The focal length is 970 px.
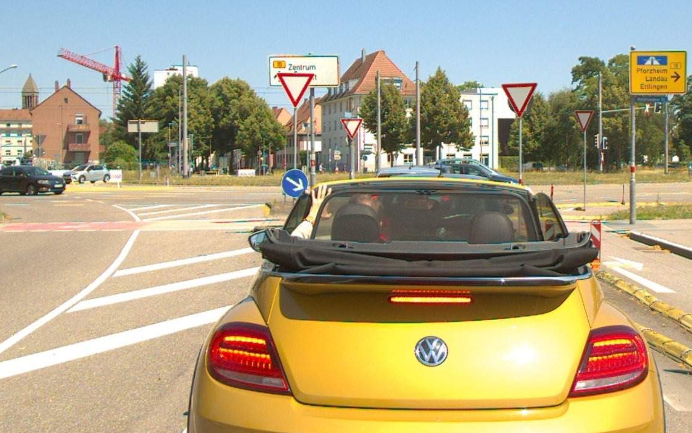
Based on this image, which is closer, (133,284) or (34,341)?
(34,341)

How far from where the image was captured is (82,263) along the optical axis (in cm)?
1670

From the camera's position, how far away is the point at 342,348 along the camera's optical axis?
3.36 metres

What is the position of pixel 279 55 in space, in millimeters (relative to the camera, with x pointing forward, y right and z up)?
(25547, -1742, 3997)

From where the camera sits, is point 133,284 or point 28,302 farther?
point 133,284

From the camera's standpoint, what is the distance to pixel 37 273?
15.4 metres

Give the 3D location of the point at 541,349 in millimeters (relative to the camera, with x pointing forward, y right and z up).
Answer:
(3294, 665, -431)

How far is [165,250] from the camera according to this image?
18493 mm

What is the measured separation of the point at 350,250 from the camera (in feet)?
12.6

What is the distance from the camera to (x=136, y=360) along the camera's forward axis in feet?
26.0

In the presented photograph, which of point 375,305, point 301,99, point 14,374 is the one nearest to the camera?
point 375,305

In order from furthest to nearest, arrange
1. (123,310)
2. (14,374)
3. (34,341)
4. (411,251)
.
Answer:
(123,310) → (34,341) → (14,374) → (411,251)

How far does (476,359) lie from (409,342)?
24 cm

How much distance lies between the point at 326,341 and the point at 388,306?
0.25m

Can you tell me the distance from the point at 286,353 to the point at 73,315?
765 centimetres

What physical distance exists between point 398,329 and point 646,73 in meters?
23.3

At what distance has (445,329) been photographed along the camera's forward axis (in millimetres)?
3375

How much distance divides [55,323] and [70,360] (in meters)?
2.18

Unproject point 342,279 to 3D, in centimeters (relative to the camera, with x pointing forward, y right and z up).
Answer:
(364, -1, -22)

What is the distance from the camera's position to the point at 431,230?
4.60m

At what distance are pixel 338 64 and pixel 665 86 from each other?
340 inches

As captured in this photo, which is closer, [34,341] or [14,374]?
[14,374]

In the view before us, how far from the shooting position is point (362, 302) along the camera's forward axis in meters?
3.48
